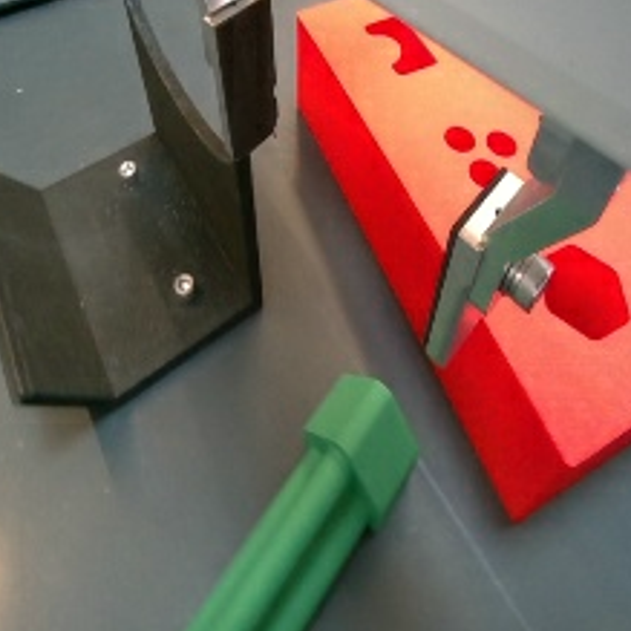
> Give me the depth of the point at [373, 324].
22.8 cm.
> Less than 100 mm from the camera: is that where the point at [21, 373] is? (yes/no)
No.
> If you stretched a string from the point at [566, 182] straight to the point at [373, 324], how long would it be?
14.2 cm.
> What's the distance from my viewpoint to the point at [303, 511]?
15.6 cm.
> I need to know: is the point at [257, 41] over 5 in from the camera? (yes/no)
Yes.
